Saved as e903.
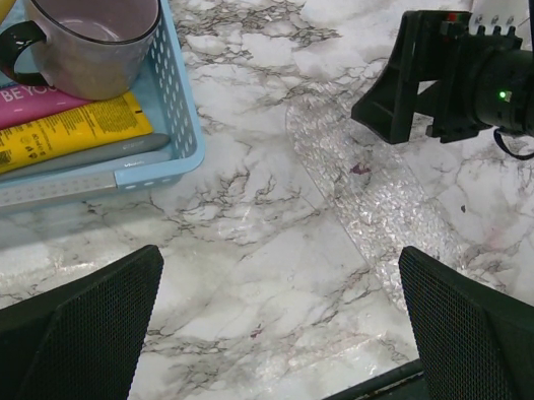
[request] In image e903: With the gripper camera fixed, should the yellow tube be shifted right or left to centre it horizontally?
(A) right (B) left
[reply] A
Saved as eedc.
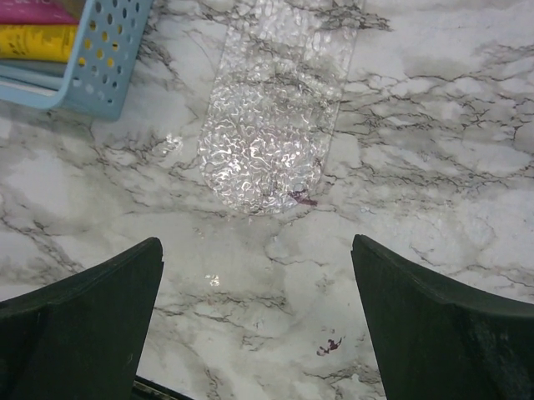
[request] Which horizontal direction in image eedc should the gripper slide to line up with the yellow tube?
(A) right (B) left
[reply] B
